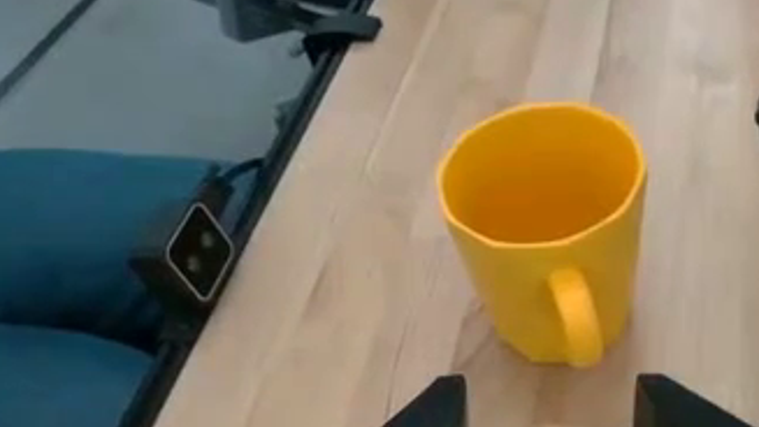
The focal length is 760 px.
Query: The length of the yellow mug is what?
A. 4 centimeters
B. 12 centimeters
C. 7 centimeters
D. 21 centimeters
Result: B
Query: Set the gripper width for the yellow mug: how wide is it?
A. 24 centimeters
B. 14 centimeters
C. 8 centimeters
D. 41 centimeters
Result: C
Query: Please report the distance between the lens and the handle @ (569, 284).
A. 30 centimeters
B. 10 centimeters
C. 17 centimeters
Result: A
